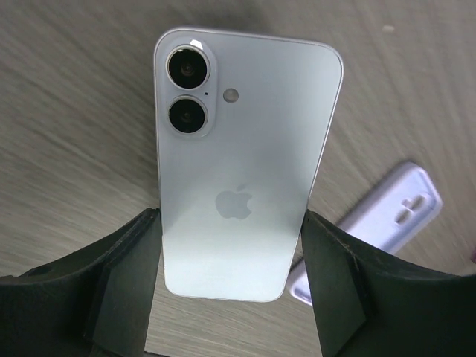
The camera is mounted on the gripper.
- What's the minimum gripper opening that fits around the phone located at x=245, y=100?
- about 6.7 centimetres
